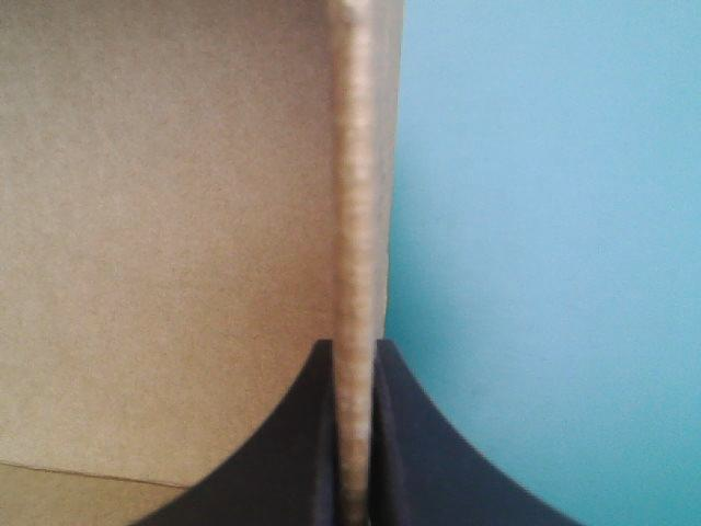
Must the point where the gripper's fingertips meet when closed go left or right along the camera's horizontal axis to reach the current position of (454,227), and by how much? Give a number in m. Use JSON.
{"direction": "right", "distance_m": 0.054}

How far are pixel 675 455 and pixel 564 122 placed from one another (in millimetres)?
175

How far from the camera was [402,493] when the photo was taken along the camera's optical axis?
0.066 m

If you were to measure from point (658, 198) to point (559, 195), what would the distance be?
4.8 centimetres

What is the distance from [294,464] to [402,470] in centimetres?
1.4

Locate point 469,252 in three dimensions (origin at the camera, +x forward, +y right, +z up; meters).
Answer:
(0.282, 0.063, -0.008)

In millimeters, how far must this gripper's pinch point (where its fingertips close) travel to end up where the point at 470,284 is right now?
171

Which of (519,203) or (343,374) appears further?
(519,203)

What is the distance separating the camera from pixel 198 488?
66 mm

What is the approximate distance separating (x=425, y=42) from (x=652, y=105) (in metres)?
0.119

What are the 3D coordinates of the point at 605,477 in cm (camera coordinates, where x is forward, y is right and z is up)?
(27.2, 12.8, -12.0)

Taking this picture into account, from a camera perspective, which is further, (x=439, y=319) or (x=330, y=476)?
(x=439, y=319)

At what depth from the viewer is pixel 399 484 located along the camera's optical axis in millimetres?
69

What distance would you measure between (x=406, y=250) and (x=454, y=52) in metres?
0.106

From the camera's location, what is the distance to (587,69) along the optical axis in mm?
279

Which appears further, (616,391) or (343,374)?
(616,391)

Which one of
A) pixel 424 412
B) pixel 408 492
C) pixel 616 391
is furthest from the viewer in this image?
pixel 616 391

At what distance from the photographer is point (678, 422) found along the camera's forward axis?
271 mm

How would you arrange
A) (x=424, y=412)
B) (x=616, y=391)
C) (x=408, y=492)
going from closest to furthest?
(x=408, y=492), (x=424, y=412), (x=616, y=391)

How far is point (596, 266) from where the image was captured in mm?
277

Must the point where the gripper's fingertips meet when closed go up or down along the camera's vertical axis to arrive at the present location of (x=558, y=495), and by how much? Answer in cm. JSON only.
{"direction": "down", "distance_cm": 9.7}

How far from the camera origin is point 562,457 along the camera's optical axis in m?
0.275

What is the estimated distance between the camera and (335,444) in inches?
3.37

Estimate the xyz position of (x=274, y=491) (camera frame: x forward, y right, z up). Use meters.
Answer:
(0.065, -0.009, -0.031)

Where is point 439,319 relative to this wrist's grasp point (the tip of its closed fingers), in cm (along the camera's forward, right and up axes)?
(16.0, 4.6, -1.1)

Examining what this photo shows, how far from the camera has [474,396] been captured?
27.9 centimetres

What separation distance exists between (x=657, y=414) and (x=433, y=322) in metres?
0.119
